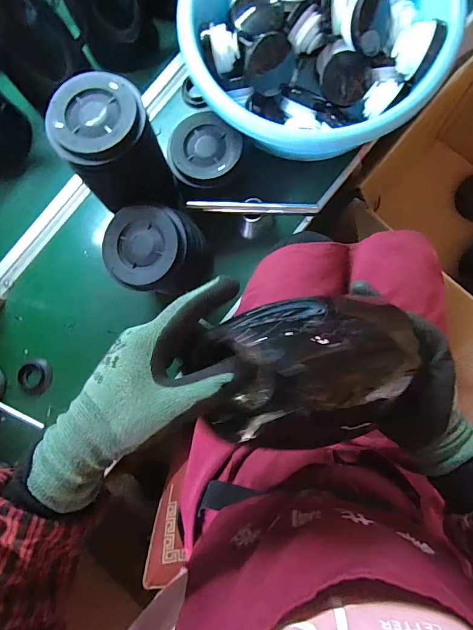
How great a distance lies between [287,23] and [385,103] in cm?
18.0

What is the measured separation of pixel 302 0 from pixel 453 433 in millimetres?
580

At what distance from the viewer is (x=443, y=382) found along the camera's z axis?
337 millimetres

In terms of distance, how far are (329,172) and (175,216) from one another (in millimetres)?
276

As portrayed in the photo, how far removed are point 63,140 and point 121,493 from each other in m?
1.059

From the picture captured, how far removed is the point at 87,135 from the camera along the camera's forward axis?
1.445 feet

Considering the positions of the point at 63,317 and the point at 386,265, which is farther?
the point at 63,317

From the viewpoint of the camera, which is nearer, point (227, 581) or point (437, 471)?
point (227, 581)

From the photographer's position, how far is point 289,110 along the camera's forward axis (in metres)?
0.580

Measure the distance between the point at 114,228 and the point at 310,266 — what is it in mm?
275

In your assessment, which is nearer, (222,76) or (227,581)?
(227,581)

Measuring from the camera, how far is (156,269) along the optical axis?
510mm

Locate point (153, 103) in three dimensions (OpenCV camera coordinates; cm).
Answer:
(-13.5, -34.7, 61.8)

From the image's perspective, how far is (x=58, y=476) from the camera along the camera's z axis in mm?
247

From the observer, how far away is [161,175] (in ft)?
1.834

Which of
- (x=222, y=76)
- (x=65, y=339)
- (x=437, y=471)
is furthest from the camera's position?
(x=65, y=339)

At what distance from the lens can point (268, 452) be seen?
1.529 ft

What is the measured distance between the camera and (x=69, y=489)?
250 millimetres

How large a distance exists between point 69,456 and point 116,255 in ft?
1.065

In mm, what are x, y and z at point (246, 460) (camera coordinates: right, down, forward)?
(12, 180, 468)

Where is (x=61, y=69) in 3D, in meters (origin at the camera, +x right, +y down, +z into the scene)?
(-0.260, -0.366, 0.564)

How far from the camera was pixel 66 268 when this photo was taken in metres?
0.631

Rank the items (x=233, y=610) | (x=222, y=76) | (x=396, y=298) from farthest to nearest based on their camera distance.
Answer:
(x=222, y=76) → (x=396, y=298) → (x=233, y=610)
